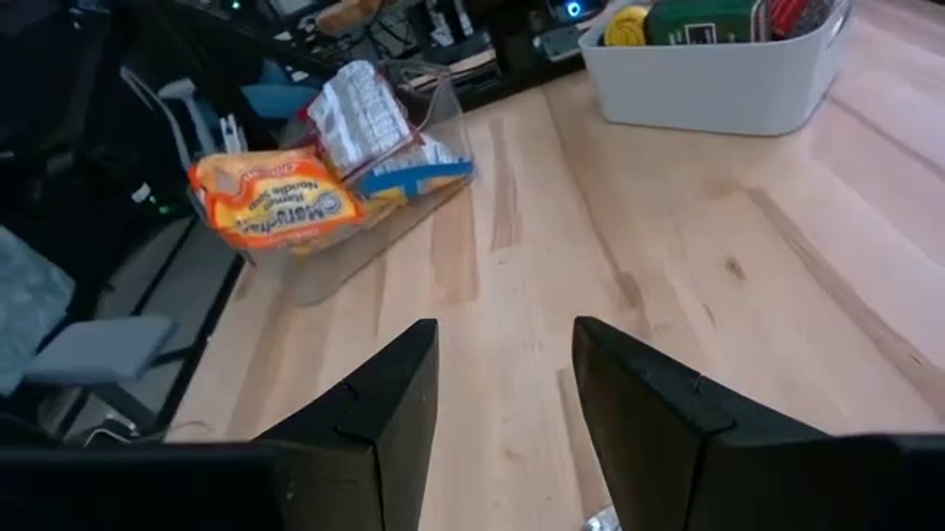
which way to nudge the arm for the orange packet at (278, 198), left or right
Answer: left
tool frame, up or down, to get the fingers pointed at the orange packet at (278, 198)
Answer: down
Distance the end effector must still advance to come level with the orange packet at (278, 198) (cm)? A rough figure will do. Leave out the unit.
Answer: 31
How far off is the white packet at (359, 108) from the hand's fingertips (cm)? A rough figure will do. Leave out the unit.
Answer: 41
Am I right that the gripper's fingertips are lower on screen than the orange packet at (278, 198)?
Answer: yes
